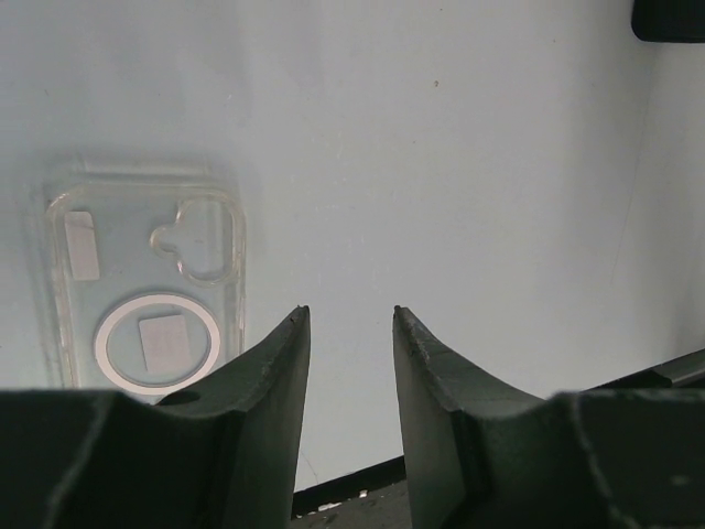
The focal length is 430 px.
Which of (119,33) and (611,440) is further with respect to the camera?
(119,33)

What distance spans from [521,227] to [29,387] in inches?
10.58

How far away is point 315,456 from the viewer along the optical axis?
0.855 feet

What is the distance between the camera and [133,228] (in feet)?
0.601

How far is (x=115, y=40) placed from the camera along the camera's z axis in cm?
16.0

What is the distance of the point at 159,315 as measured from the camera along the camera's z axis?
0.199 metres

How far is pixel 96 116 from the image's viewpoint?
16.6 centimetres

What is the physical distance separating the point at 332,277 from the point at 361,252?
0.067 feet

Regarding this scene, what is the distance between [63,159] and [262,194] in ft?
0.258

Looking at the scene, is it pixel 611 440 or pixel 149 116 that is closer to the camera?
pixel 611 440

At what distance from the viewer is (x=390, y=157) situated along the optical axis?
21.8 centimetres

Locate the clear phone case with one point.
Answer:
(143, 287)

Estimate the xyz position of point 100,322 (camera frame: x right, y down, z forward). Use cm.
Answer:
(-11.3, 2.7, 18.9)

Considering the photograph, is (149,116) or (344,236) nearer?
(149,116)

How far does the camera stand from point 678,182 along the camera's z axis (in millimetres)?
307

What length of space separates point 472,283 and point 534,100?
0.110 meters

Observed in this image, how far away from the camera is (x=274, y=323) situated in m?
0.222

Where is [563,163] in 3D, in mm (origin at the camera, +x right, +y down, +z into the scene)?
(128, -61, 261)
